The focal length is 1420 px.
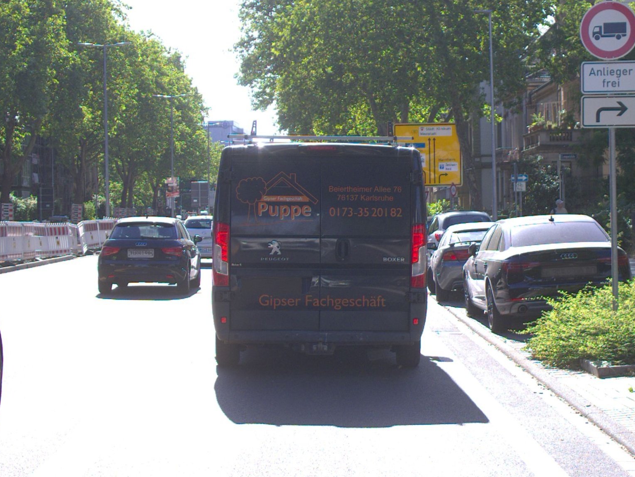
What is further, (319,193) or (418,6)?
(418,6)

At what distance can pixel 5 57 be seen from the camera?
70.5 meters

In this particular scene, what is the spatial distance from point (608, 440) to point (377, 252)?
3739 mm

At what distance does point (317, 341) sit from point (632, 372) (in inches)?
111

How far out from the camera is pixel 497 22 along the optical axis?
51.1m

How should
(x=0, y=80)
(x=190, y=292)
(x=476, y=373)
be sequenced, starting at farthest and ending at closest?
1. (x=0, y=80)
2. (x=190, y=292)
3. (x=476, y=373)

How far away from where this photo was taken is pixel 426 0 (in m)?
50.2

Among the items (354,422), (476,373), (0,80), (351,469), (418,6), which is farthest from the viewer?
(0,80)

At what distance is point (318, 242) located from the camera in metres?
12.8

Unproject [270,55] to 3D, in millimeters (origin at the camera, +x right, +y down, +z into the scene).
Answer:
(-2422, -9276, 72697)

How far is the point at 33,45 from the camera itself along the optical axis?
225 ft

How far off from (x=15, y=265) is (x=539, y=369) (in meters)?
23.6

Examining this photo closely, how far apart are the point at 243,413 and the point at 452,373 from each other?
3412 millimetres

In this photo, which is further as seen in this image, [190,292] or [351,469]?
[190,292]

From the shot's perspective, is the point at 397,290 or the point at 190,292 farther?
the point at 190,292

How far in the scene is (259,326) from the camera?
12852 mm

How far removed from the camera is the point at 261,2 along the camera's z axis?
2852 inches

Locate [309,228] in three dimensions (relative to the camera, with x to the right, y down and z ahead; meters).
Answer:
(-0.07, -0.09, 12.83)

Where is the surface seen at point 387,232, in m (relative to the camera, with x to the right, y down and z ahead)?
(0.63, -0.06, 12.83)

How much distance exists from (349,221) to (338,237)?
0.61 ft

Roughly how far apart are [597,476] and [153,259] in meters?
18.0

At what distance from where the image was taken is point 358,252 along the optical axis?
12772 mm

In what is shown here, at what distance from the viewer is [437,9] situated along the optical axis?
162 ft
